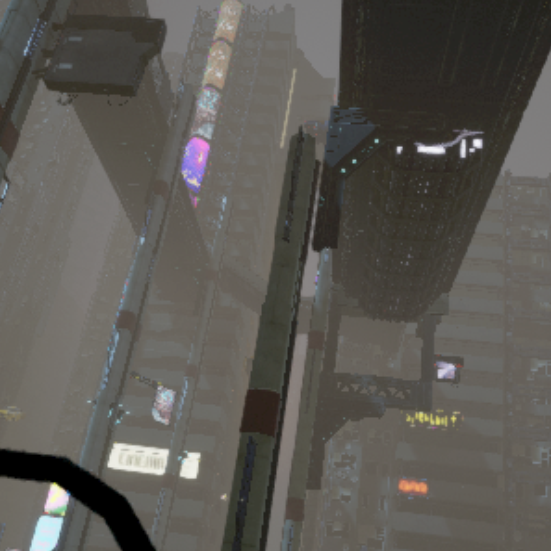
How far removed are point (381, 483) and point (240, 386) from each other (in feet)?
64.5

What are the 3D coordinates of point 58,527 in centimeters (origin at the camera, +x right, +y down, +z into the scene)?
(-1081, 1261, 2818)

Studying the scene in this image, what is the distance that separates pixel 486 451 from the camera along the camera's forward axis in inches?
1960

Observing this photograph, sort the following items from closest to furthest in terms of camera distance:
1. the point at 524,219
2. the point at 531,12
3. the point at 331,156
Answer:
the point at 531,12, the point at 331,156, the point at 524,219

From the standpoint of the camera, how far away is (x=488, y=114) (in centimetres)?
1908

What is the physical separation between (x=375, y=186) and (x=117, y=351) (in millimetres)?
17670

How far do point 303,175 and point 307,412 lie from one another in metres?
15.6

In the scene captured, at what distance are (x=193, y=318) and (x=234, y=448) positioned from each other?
51.1 feet

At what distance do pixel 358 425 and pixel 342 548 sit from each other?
11.0 metres

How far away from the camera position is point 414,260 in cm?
2416

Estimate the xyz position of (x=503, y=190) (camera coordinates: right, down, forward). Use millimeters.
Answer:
(25175, -8933, 67052)

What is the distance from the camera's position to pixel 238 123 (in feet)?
240

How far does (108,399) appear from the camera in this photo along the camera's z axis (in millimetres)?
30821

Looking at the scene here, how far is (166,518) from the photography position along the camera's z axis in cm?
4239

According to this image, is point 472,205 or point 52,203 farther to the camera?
point 52,203

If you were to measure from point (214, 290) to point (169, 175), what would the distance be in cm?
1612

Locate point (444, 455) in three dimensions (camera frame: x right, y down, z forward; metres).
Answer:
(14.65, 15.76, 49.54)

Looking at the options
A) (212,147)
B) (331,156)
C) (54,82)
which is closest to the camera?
(331,156)

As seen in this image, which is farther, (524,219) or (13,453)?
(524,219)

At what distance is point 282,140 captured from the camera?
252 ft

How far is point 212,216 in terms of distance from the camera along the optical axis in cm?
6821

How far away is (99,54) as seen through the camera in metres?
22.5

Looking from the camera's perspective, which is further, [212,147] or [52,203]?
[52,203]
